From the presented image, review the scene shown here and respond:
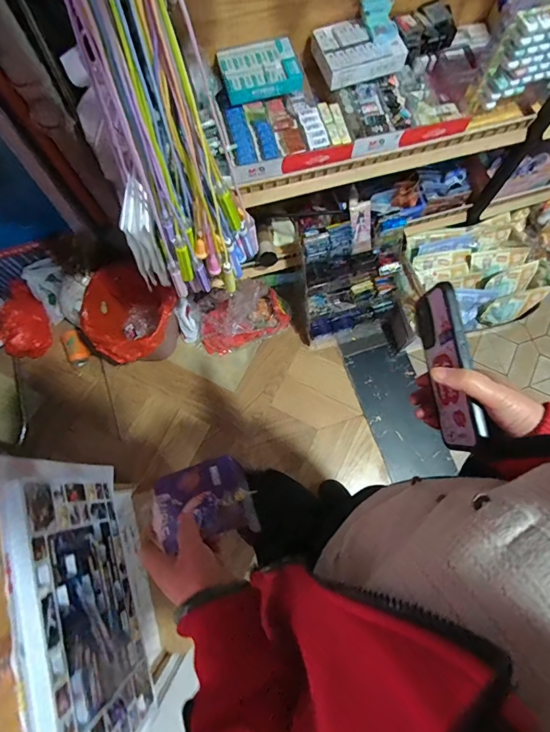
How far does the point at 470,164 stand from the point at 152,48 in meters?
0.958

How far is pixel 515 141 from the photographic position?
97.8 cm

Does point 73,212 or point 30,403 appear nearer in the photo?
point 73,212

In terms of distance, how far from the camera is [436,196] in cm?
117.6

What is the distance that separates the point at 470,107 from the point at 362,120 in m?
0.266

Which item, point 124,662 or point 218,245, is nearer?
point 124,662

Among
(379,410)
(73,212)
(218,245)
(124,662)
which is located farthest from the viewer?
(379,410)

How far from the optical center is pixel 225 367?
1376mm

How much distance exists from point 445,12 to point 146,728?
1.545 metres

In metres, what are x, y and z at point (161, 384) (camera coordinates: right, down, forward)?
(-0.372, 0.063, 1.340)

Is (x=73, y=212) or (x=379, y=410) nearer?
(x=73, y=212)

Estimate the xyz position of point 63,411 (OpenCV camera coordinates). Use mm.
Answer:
(-697, 152, 1347)

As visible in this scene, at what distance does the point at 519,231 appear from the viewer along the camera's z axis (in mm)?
1319

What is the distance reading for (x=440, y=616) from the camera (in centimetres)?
17.8

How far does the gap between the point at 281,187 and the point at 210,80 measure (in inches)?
10.74

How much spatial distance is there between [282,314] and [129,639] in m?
0.912

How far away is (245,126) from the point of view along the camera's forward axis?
87.5 cm

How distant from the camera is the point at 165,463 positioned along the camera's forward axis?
128.4 centimetres

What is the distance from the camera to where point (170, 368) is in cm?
135.3

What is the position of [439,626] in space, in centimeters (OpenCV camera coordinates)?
(7.1, 11.2, 17.4)

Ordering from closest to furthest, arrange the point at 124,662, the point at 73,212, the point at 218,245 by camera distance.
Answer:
1. the point at 124,662
2. the point at 218,245
3. the point at 73,212

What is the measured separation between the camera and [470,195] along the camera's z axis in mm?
1205

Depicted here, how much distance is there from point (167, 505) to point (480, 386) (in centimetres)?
36.3
